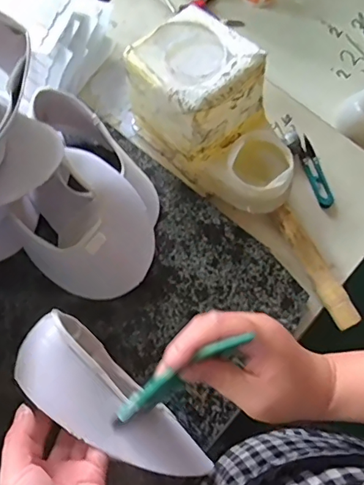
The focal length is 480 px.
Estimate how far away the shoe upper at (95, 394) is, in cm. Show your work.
Edges: (37, 320), (196, 477)
True span ≈ 19.1 cm
Span in pixels = sqrt((196 - 37)^2 + (477 - 320)^2) = 223 px
Distance from the camera = focal length * true span / span in pixels = 480 * 19.1 / 223 = 41.1 cm
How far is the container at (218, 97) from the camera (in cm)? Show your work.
Edges: (193, 5), (247, 212)
True span ≈ 23.8 cm
Span in pixels = sqrt((247 - 193)^2 + (212 - 5)^2) = 214 px
Distance from the camera = focal length * true span / span in pixels = 480 * 23.8 / 214 = 53.4 cm
